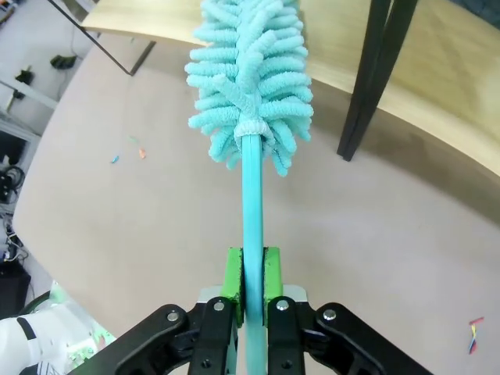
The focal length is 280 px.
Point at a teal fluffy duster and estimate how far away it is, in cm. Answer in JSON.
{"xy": [248, 76], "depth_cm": 12.8}
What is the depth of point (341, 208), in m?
0.364
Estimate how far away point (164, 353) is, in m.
0.089
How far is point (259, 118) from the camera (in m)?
0.135
